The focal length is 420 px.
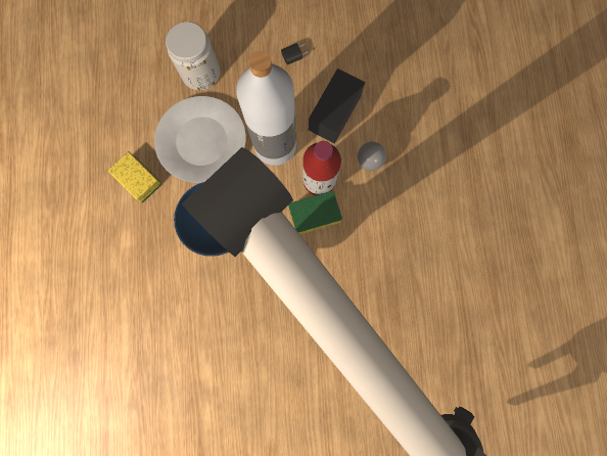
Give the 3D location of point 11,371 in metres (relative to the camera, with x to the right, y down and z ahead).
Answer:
(-0.552, 0.272, 0.795)

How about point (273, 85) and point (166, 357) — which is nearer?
point (273, 85)

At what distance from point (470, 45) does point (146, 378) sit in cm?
94.9

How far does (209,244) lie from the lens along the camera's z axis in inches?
32.42

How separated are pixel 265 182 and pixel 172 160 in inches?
23.02

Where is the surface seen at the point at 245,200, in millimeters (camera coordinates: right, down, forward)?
(-45, -21, 326)

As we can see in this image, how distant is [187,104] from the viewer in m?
0.871

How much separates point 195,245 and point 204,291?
9.3 centimetres

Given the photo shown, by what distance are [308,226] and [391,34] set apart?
0.467 meters

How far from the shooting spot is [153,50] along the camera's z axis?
90.6cm

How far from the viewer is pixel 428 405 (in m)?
0.396

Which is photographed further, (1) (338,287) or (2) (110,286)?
(2) (110,286)

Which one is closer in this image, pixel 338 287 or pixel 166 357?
pixel 338 287

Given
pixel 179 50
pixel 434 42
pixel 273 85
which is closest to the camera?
pixel 273 85

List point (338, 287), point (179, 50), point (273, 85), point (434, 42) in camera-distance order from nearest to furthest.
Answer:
point (338, 287) → point (273, 85) → point (179, 50) → point (434, 42)

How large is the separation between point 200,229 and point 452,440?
0.590m

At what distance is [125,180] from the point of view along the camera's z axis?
0.824m

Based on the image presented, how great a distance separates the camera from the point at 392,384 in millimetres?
375

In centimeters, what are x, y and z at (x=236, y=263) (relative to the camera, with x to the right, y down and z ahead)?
(-13.2, 7.0, 83.0)

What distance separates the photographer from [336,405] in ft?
2.577

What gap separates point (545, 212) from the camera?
0.847 metres

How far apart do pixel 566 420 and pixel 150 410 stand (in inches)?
30.39

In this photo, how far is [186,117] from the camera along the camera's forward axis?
87.3 cm
